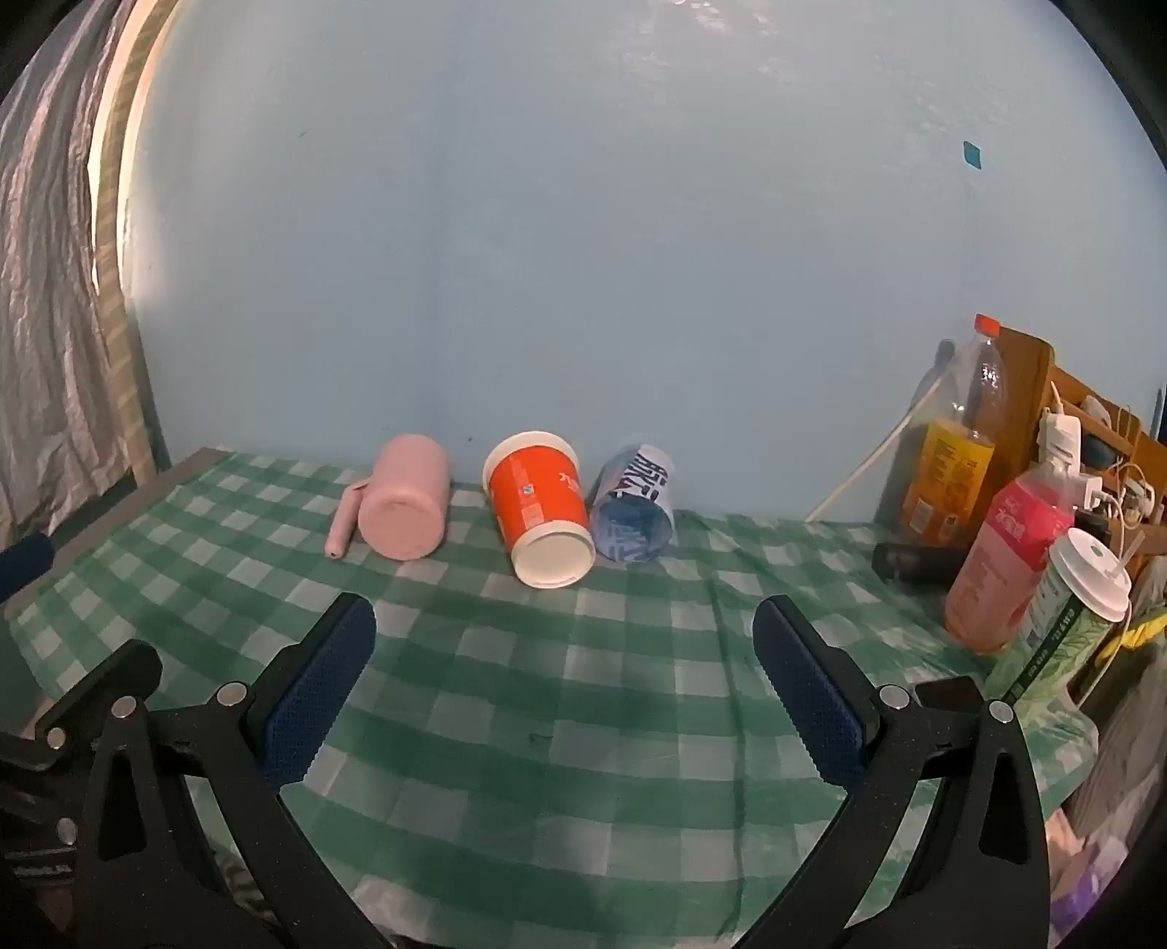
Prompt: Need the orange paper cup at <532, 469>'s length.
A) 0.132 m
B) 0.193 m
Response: A)

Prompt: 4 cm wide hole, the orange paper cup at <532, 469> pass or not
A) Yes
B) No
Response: B)

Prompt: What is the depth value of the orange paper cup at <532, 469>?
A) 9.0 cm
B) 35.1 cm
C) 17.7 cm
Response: B)

